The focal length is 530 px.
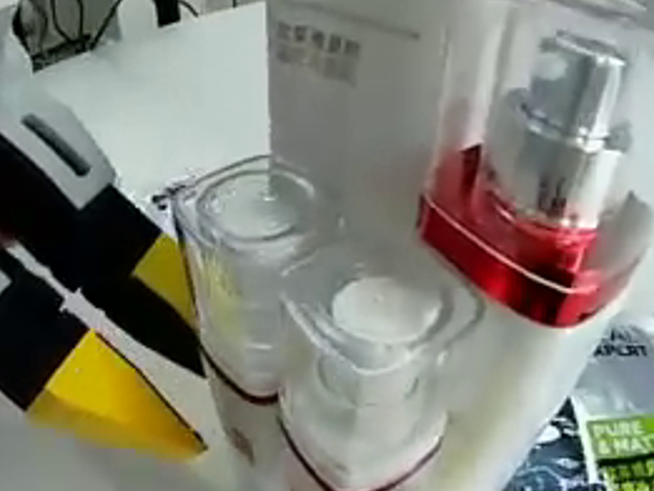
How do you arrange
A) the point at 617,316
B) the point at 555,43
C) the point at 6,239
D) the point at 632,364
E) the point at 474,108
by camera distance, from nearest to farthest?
the point at 555,43, the point at 474,108, the point at 6,239, the point at 632,364, the point at 617,316

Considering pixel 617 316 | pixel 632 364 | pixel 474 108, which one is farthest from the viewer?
pixel 617 316

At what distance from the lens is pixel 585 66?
0.064 meters

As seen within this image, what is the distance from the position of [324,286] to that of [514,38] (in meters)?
0.049

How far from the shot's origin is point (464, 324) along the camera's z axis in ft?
0.270

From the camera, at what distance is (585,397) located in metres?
0.196

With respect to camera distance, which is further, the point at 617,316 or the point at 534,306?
the point at 617,316

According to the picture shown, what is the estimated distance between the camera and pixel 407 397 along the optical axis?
0.083 m

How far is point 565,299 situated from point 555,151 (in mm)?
23

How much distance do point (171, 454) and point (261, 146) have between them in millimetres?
251

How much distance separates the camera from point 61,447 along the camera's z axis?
180mm

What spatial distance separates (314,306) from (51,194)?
0.308 feet

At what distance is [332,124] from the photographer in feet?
0.360

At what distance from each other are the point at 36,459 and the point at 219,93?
0.315 m

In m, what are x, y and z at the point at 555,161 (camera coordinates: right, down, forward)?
(0.034, -0.013, 0.073)

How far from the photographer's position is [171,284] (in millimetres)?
146

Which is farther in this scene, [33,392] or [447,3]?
[33,392]

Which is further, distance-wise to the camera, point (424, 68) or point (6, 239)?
point (6, 239)

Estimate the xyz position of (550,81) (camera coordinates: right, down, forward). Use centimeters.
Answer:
(3.2, -2.4, 6.9)

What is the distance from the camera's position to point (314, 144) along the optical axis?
0.116 m

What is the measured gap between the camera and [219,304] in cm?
9.7

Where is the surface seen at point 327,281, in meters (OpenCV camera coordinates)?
(0.000, 0.006, 0.085)

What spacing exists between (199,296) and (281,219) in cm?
2.4
